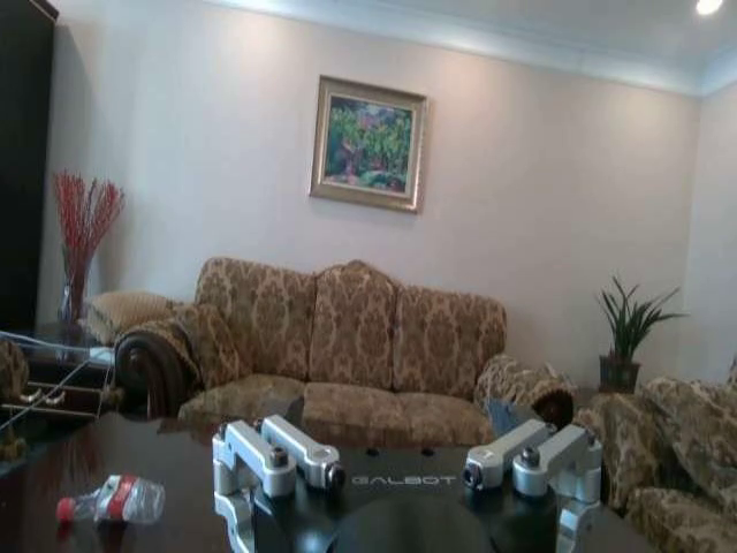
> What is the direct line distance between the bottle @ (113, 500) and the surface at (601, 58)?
12.2 feet
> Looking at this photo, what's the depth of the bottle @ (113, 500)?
2.7 feet
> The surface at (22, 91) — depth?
7.9 feet
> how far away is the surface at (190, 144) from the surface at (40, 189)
3.4 feet
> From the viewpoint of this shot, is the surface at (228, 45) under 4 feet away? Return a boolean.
False
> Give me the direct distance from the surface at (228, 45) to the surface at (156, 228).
3.8 feet
